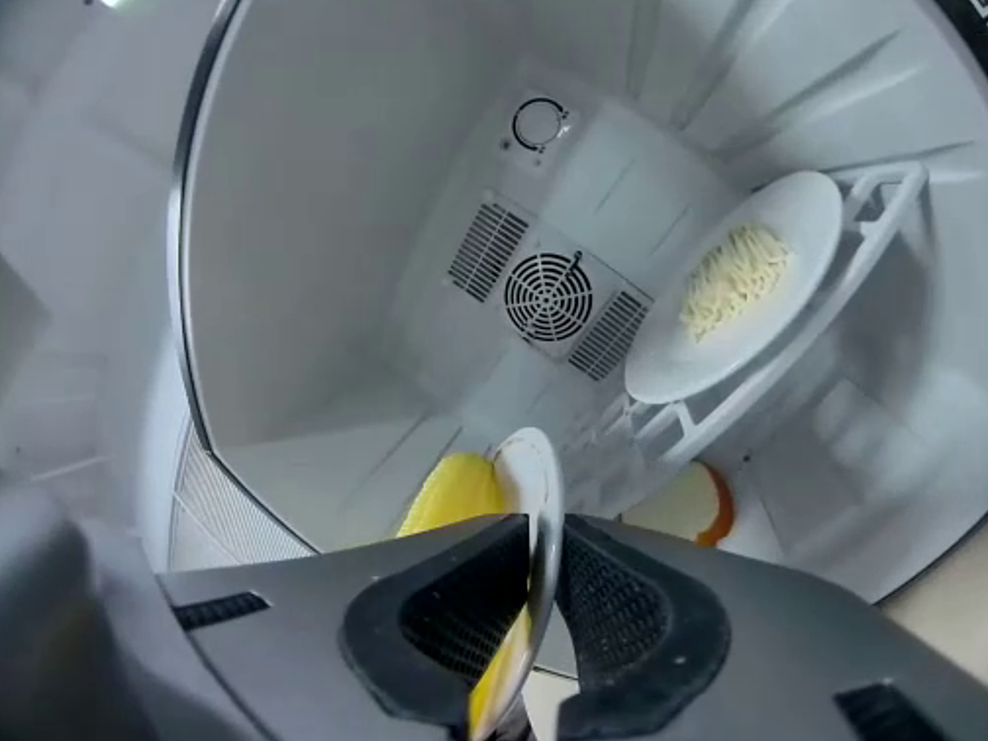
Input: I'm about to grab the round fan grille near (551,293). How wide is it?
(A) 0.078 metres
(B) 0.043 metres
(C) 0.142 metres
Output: (A) 0.078 metres
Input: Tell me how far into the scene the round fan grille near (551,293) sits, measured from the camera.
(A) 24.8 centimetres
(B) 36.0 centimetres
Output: (A) 24.8 centimetres
